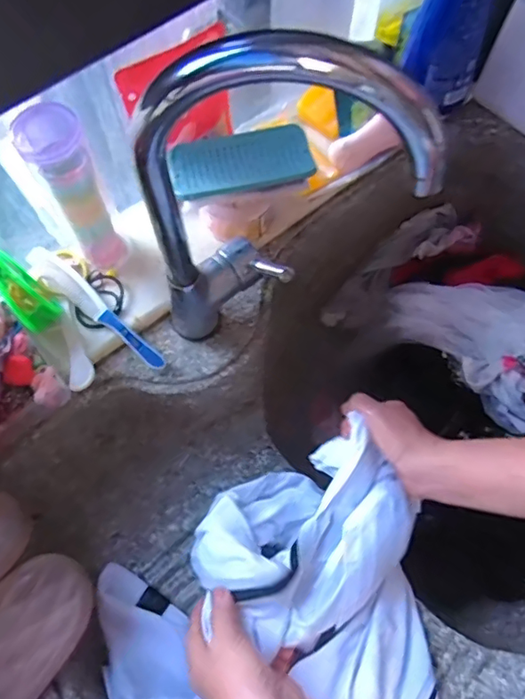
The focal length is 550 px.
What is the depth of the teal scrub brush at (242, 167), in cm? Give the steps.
Edges: (169, 177), (311, 153)
Actual span across the view ~ 14.1 cm
Span in pixels = sqrt((311 - 169)**2 + (177 - 153)**2) = 144 px
Depth = focal length * actual span / span in pixels = 550 * 14.1 / 144 = 53.9 cm
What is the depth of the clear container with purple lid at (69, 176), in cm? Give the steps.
Edges: (33, 104), (115, 268)
Actual span across the view ~ 17.4 cm
Span in pixels = sqrt((115 - 33)**2 + (268 - 104)**2) = 183 px
Depth = focal length * actual span / span in pixels = 550 * 17.4 / 183 = 52.3 cm
